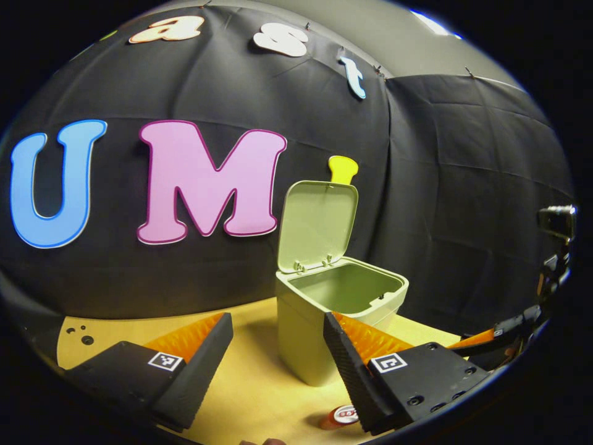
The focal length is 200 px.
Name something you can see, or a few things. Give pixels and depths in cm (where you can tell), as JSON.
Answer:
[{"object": "bin", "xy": [307, 327], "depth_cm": 27.3}, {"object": "can", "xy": [341, 415]}]

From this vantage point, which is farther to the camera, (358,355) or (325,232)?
(325,232)

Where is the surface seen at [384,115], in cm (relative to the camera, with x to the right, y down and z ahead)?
(48.7, -64.7, 84.0)

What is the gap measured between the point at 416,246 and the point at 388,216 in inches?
8.52

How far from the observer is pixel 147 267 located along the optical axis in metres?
0.355

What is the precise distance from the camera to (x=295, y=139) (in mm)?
518

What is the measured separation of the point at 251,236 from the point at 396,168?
798 millimetres

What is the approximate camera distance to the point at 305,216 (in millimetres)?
372

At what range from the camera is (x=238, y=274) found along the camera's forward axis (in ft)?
1.734

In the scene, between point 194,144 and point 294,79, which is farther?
point 294,79

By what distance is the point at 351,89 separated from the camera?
0.637 m

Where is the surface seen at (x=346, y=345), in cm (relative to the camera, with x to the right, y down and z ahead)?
(3.1, 8.1, 9.3)

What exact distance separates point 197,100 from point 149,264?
0.445m

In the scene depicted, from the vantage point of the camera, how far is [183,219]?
385 millimetres

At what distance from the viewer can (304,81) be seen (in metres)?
0.489

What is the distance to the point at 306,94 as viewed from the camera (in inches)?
19.94

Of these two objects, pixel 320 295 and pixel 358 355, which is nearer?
pixel 358 355

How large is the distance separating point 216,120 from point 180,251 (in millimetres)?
357
